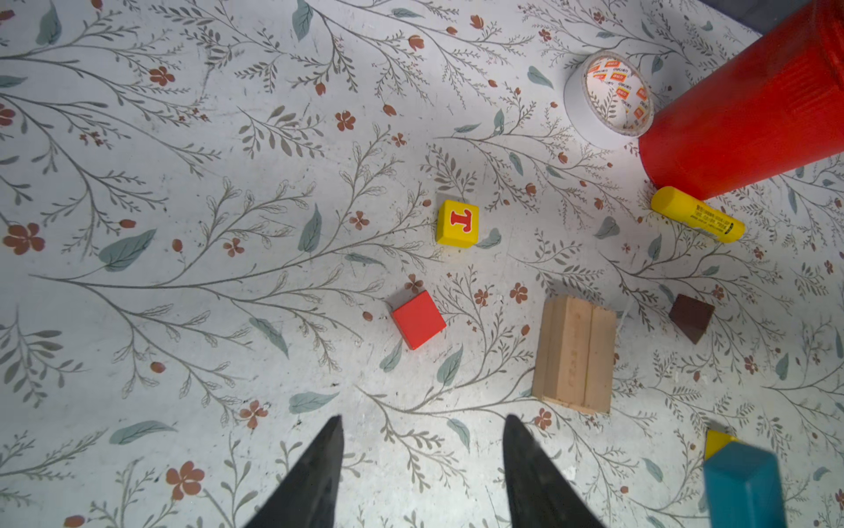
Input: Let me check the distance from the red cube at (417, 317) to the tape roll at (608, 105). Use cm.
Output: 31.2 cm
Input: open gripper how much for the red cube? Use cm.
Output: 3.1 cm
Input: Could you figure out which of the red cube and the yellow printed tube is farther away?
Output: the yellow printed tube
